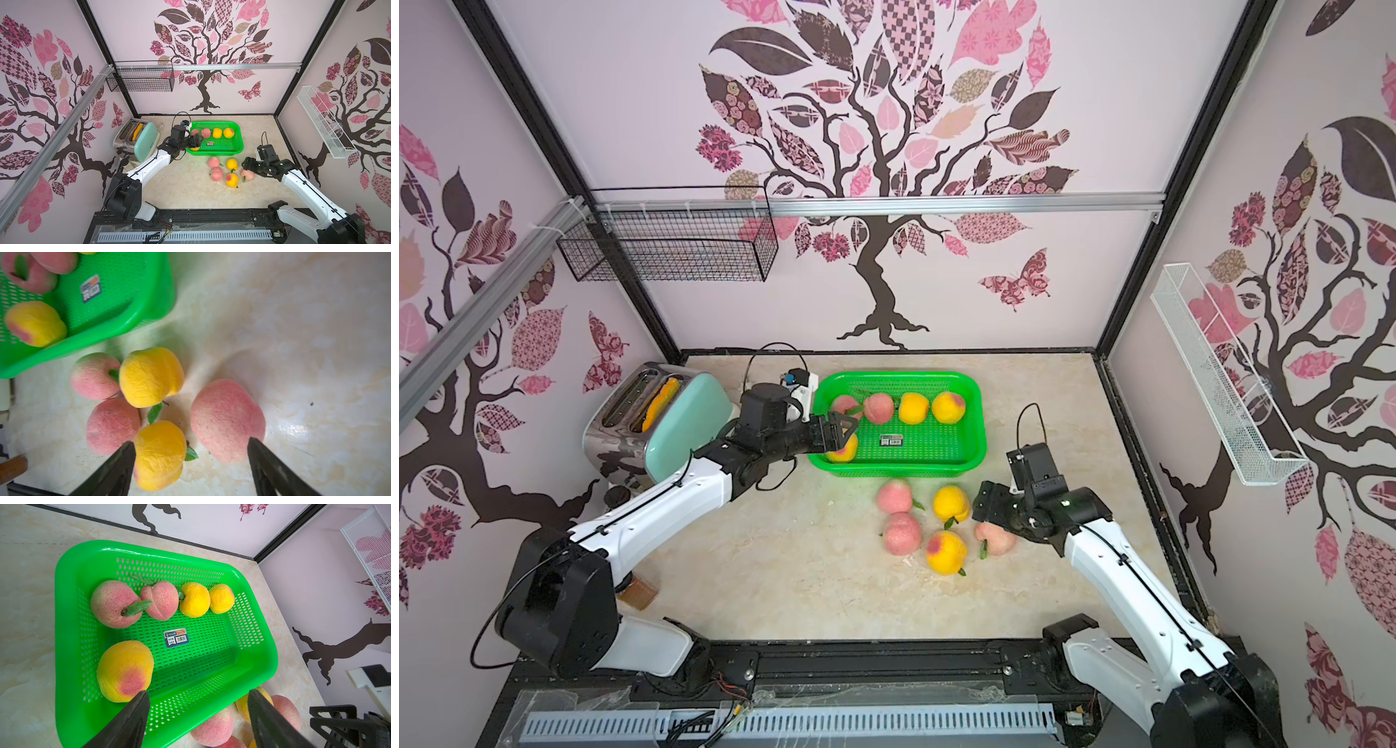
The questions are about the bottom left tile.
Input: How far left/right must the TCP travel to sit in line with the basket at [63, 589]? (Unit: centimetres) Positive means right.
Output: -14.9
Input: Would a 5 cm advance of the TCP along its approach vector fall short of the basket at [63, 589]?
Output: yes
